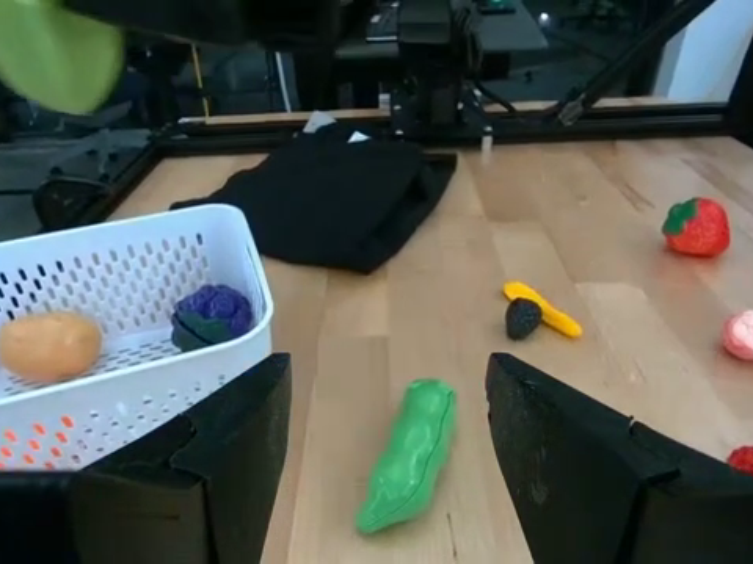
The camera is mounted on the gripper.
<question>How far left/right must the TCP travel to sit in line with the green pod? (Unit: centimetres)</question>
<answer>right: 1.9</answer>
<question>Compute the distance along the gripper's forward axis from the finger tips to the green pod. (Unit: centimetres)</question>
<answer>9.6</answer>
